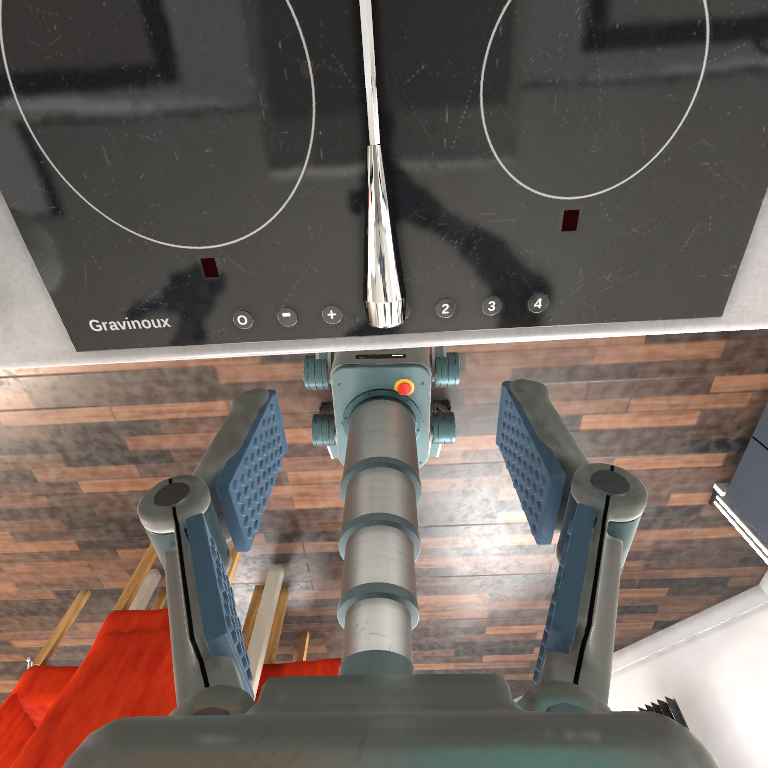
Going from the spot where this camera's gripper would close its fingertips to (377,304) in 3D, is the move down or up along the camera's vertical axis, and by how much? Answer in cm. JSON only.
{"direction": "up", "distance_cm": 7.8}

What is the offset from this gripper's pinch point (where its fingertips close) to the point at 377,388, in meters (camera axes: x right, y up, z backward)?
(-0.017, 0.004, -0.889)

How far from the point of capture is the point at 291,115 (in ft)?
1.006

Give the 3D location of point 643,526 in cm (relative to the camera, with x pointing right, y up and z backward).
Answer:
(109.8, -60.3, -182.5)

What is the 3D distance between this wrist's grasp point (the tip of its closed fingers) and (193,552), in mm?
67

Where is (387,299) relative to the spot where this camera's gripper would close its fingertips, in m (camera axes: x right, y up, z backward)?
(0.001, 0.081, -0.203)

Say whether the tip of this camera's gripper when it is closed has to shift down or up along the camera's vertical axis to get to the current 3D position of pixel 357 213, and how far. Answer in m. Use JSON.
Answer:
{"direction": "up", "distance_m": 0.149}

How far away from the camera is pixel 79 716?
124.2cm

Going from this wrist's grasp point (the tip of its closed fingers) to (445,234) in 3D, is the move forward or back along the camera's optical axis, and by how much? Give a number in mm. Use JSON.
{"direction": "forward", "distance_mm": 212}

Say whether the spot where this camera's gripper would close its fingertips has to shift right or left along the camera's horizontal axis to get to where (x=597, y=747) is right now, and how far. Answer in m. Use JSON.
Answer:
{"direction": "right", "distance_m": 0.020}

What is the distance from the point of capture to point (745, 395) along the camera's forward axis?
1.494 metres

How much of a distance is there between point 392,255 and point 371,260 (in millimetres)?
16

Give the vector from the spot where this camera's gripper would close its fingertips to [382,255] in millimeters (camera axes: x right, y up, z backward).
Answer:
(-3, 112, -191)

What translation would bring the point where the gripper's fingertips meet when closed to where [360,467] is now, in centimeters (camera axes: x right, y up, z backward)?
(-4.7, -14.5, -69.3)

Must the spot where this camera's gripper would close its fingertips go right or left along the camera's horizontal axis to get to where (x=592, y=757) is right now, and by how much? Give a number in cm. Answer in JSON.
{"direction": "right", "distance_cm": 1.9}

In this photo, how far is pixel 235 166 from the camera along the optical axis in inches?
12.72

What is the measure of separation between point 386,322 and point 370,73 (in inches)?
6.58

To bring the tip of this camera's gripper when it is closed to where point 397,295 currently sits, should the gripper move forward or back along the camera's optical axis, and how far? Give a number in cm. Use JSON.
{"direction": "forward", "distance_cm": 20.5}

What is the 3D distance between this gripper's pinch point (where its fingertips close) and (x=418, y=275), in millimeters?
254

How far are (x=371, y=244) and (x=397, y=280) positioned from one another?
0.034m
